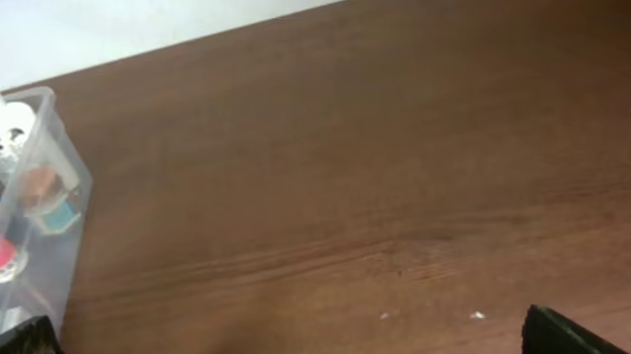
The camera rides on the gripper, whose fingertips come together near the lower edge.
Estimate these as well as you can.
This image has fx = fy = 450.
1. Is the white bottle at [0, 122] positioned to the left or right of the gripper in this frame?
Left
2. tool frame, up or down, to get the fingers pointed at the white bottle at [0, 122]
Down
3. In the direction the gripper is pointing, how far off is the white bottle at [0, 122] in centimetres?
28.4 centimeters
